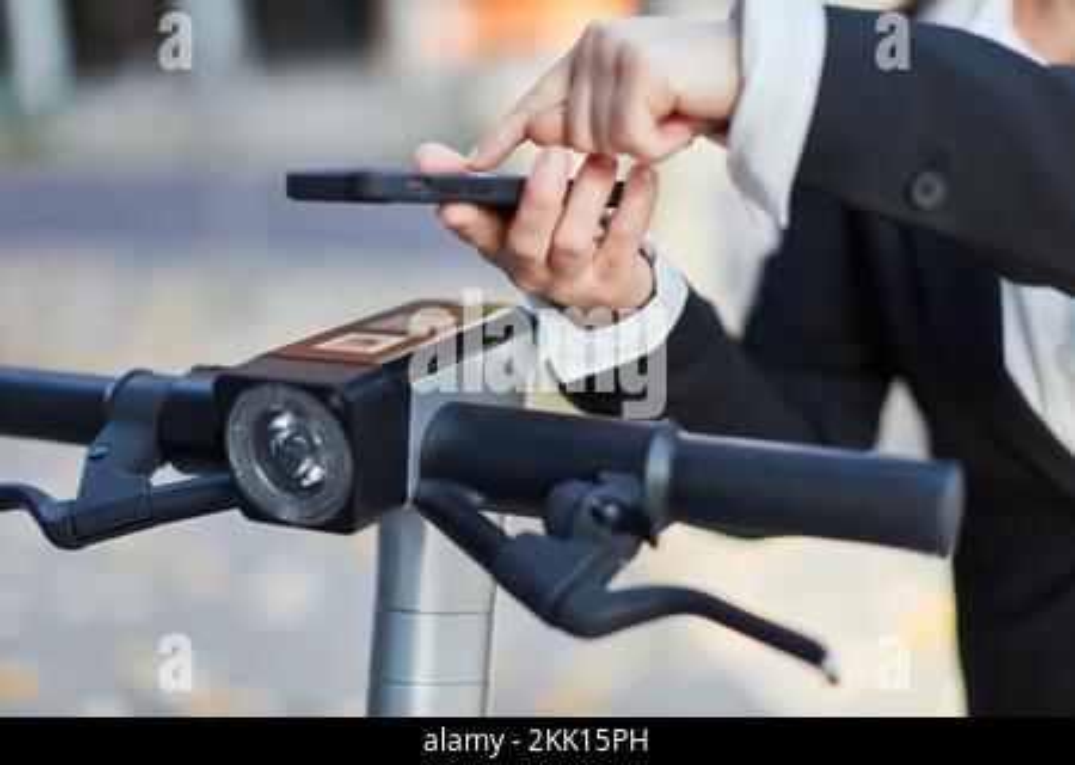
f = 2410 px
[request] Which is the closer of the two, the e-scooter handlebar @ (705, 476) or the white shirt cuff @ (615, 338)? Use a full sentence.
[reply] Comparing how far the e-scooter handlebar @ (705, 476) and the white shirt cuff @ (615, 338) are from the camera, the nearer is the e-scooter handlebar.
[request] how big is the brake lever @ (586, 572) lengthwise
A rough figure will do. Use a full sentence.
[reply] The estimate for the length of the brake lever @ (586, 572) is 16 centimetres.
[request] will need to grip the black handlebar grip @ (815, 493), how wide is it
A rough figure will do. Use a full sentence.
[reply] The black handlebar grip @ (815, 493) has a width of 3 centimetres.
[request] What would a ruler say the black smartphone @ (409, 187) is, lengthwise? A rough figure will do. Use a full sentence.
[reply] The length of the black smartphone @ (409, 187) is about 12 centimetres.
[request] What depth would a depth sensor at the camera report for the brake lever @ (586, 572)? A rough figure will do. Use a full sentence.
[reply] The range from the camera to the brake lever @ (586, 572) is 87 centimetres.
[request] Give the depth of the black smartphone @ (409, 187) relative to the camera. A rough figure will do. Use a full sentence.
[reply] The estimated depth of the black smartphone @ (409, 187) from the camera is 90 centimetres.
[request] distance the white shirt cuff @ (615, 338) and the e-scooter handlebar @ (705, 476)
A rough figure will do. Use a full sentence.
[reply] As the crow flies, the white shirt cuff @ (615, 338) to the e-scooter handlebar @ (705, 476) is 18 centimetres.
